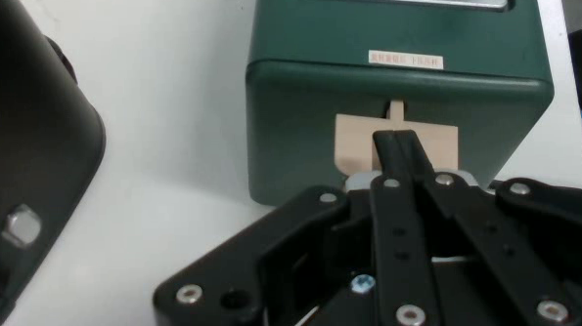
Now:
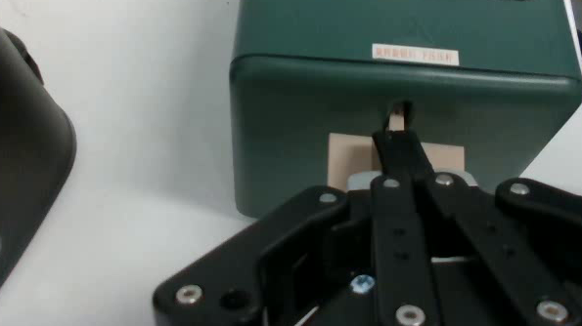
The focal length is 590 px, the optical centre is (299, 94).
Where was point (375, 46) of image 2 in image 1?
[371, 52]
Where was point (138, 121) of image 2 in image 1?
[161, 117]
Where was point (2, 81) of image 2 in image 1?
[45, 82]
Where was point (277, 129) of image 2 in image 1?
[287, 124]
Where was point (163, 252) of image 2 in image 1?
[185, 235]
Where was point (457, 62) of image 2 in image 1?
[442, 67]
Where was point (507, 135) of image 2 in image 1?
[488, 130]
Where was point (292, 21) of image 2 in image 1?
[300, 31]
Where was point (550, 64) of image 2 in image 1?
[523, 68]
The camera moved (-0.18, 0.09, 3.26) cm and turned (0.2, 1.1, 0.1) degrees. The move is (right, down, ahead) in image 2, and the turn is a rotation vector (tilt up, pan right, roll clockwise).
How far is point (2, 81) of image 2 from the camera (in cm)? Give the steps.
In image 1: (45, 82)
Lens distortion: small
Without the rotation = (45, 82) rotated by (-0.2, -1.1, -0.1) degrees = (31, 84)
Parallax in x = 31 - 2 = 29 px
Pixels from centre = 31 - 299 = -268 px
Depth = (focal length * move right - pixels from centre * move ahead) / parallax = (590 * (-0.18) - (-268) * 3.26) / 29 = (-106.2 - (-873.68)) / 29 = 767.48 / 29 = 26.5 cm
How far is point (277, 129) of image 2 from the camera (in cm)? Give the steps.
In image 1: (287, 124)
Lens distortion: small
Without the rotation = (287, 124) rotated by (-0.2, -1.1, -0.1) degrees = (276, 126)
Parallax in y = 126 - 129 = -3 px, too small to triangulate
Estimated depth ~ 23.0 cm
